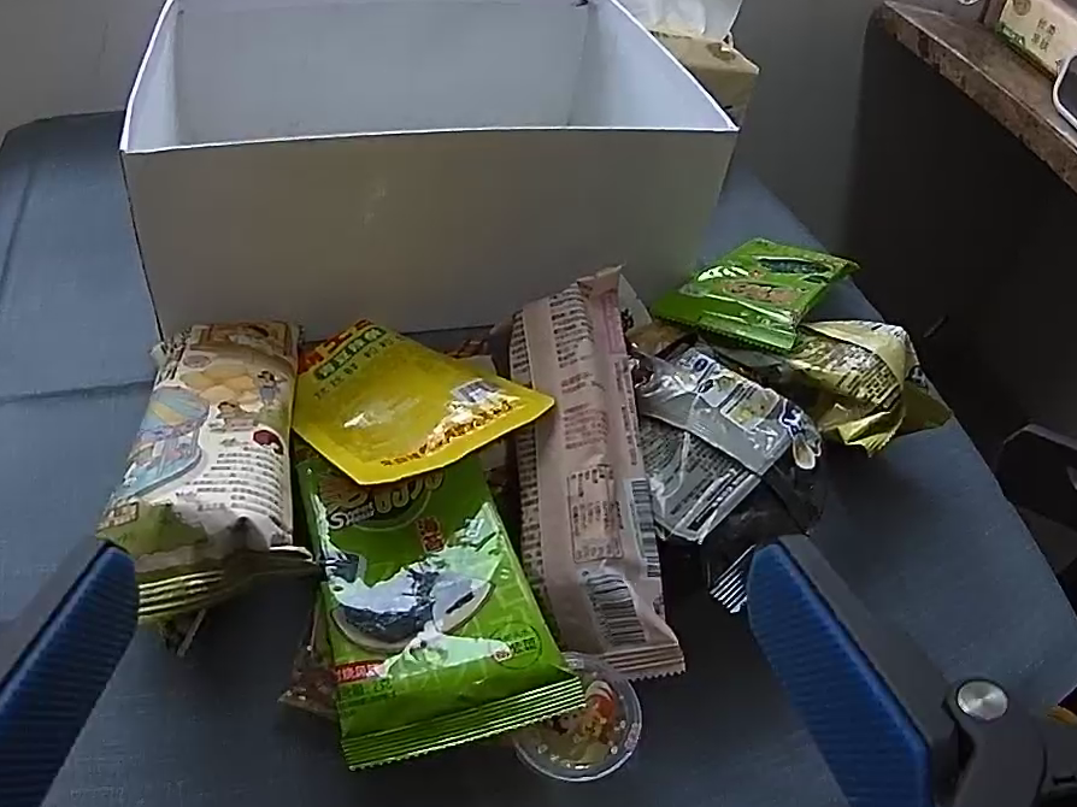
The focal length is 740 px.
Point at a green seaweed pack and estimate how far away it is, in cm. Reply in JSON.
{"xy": [446, 654], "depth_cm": 22.7}
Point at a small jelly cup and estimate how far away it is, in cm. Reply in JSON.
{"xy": [580, 747], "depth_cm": 21.7}
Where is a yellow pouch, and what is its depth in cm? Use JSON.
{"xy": [392, 410], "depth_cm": 30.1}
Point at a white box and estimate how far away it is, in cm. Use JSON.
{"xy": [405, 154], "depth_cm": 30.7}
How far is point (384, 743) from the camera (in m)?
0.21
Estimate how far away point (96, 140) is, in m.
0.50
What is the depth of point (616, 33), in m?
0.46
